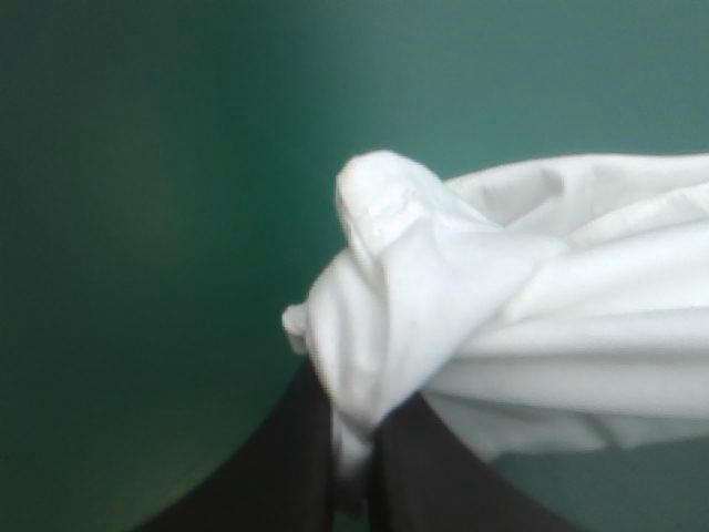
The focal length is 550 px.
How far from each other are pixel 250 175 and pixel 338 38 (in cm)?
9.6

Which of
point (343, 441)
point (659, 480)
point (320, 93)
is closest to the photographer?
point (343, 441)

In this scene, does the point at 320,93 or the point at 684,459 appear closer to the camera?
the point at 684,459

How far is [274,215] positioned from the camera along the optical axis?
294 mm

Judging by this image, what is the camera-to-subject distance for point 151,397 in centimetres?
27.3

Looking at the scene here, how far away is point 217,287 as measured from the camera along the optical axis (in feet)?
0.94

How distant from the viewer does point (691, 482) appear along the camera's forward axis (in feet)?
0.77

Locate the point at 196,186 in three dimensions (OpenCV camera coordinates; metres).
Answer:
(-0.085, -0.029, 0.304)

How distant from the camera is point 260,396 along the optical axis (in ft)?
0.88

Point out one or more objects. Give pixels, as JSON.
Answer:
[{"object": "gathered cloth", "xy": [443, 300]}]

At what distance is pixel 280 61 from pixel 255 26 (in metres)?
0.03

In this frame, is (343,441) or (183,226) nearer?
(343,441)

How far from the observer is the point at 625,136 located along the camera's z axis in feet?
0.92

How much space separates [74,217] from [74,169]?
3.0 cm

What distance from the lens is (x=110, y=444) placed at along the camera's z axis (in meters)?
0.27

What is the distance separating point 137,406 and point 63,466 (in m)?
0.04

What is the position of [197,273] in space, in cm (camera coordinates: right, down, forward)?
(-8.0, 1.8, 29.0)

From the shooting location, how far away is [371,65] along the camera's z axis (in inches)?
12.24
